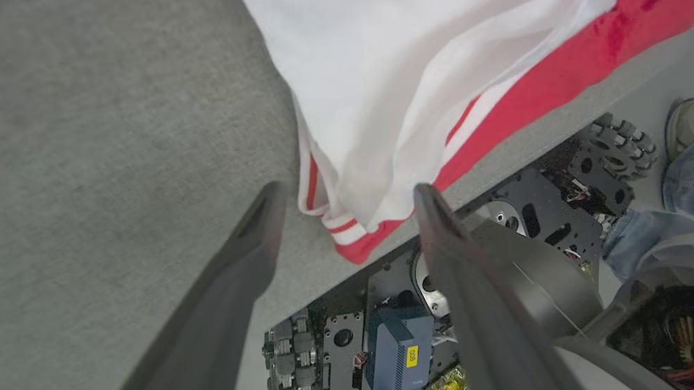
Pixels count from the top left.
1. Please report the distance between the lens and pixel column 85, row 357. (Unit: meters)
0.148
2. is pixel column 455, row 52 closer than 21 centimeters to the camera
yes
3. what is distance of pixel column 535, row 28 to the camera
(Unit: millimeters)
137
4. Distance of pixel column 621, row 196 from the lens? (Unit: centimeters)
54.0
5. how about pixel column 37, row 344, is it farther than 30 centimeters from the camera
no
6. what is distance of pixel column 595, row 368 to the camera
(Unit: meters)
0.197
